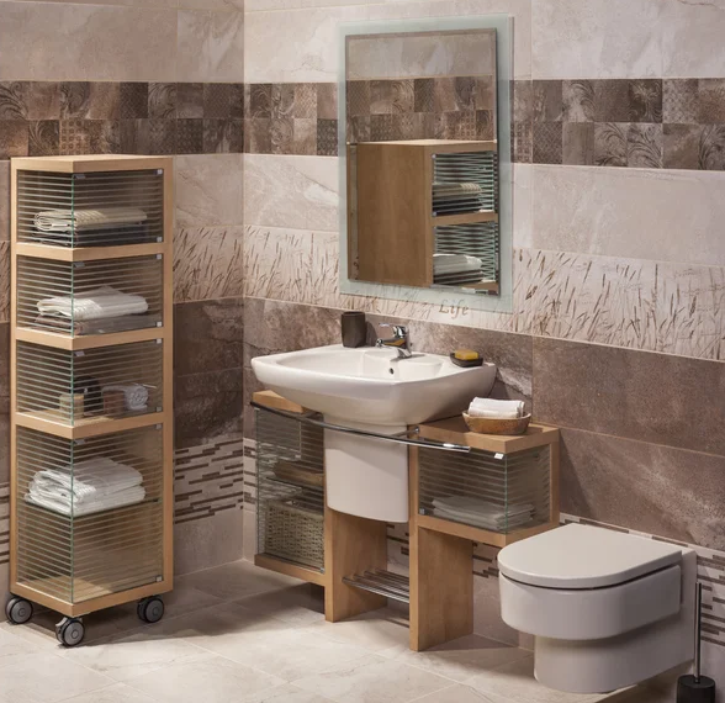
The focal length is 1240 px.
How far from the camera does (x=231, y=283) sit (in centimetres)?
496

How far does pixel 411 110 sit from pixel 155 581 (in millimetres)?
1888

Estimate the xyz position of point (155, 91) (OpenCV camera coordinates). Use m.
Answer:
(-0.77, -0.97, 4.63)

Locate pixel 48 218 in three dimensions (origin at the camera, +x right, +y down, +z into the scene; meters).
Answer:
(-1.04, -0.44, 4.12)

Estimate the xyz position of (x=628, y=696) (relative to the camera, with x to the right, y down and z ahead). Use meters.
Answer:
(0.81, 1.06, 3.81)

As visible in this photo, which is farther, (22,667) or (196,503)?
(196,503)

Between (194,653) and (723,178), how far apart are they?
89.4 inches

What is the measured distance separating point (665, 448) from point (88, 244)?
196 centimetres

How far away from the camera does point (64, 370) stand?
4.20 m

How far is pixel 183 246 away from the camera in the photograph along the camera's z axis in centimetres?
477

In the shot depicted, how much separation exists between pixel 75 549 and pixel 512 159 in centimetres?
197

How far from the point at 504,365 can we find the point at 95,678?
166cm

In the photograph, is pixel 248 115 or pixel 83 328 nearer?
pixel 83 328

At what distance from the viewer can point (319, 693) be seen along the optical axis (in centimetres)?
382

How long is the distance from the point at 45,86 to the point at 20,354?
93 cm

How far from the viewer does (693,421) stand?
360 cm

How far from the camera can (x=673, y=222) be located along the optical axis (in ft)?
11.8

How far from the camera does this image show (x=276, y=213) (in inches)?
191

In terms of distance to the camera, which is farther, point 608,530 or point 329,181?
point 329,181

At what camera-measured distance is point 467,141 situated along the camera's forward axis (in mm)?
4074

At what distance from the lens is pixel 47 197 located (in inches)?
165
